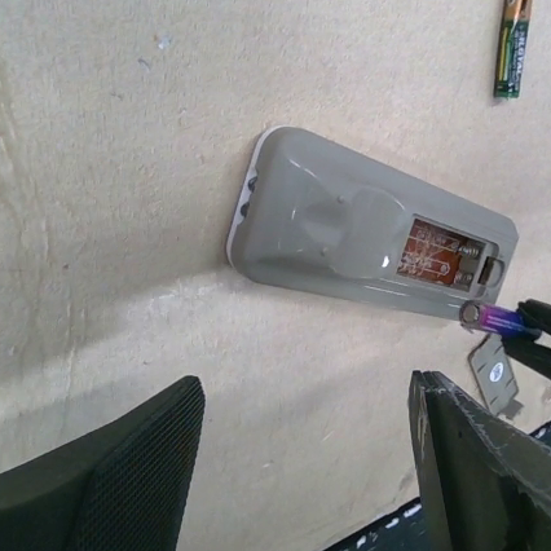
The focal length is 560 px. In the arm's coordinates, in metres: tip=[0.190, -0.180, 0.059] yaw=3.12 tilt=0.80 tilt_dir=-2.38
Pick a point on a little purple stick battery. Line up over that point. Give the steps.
Little purple stick battery: at (489, 318)
Where the gripper would land: (228, 321)
Error right in the image ≈ 0.073 m
Error up in the image ≈ 0.001 m
Image right, in the arm's axes = (cos(yaw), sin(yaw)) = (cos(3.12), sin(3.12)) = (-1.000, 0.022)
Image up, in the arm's axes = (-sin(yaw), cos(yaw)) = (-0.022, -1.000)
Move = error right * image right + error up * image up = 0.073 * (-1.000, 0.022) + 0.001 * (-0.022, -1.000) = (-0.073, 0.001) m
New position = tip + move = (0.190, -0.180) + (-0.073, 0.001) = (0.117, -0.179) m
Length of the move = sqrt((-0.073)^2 + 0.001^2) = 0.073 m
Already lined up (within 0.02 m)? 0.073 >= 0.02, so no
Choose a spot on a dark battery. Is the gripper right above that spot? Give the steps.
Dark battery: at (515, 60)
Where the gripper would land: (228, 321)
Error right in the image ≈ 0.124 m
Error up in the image ≈ 0.089 m
Image right, in the arm's axes = (cos(yaw), sin(yaw)) = (cos(3.12), sin(3.12)) = (-1.000, 0.022)
Image up, in the arm's axes = (-sin(yaw), cos(yaw)) = (-0.022, -1.000)
Move = error right * image right + error up * image up = 0.124 * (-1.000, 0.022) + 0.089 * (-0.022, -1.000) = (-0.126, -0.086) m
New position = tip + move = (0.190, -0.180) + (-0.126, -0.086) = (0.064, -0.266) m
Length of the move = sqrt((-0.126)^2 + (-0.086)^2) = 0.153 m
Lined up (within 0.02 m)? 0.153 >= 0.02, so no
